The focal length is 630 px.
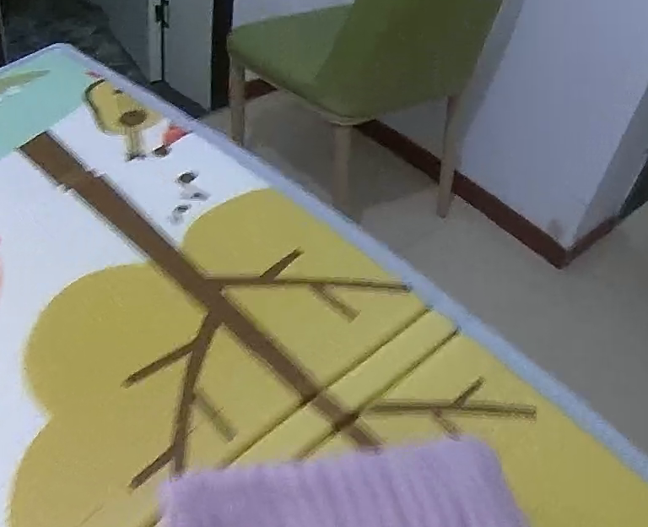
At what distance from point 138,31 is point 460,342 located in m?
2.059

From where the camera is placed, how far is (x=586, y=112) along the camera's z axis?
1.319 m

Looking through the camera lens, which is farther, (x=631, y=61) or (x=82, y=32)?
(x=82, y=32)

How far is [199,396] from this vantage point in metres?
0.337

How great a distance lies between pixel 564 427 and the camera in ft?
1.111

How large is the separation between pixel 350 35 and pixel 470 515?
104.9 cm

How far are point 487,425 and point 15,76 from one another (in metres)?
0.616

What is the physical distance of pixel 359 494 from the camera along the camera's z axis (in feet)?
0.736

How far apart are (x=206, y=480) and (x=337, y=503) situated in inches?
1.99

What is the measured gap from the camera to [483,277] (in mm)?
1503

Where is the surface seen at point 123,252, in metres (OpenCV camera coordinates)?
(-0.135, -0.012, 0.415)

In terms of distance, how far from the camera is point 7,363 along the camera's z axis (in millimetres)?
346

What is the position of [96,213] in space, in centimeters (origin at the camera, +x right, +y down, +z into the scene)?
(-16.7, -4.3, 44.7)

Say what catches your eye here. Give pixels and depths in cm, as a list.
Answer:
- green chair [407,9]: 108.9 cm

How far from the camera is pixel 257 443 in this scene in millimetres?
318

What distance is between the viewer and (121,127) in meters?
0.544

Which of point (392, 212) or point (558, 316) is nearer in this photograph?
point (558, 316)

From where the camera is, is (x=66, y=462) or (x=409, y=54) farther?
(x=409, y=54)
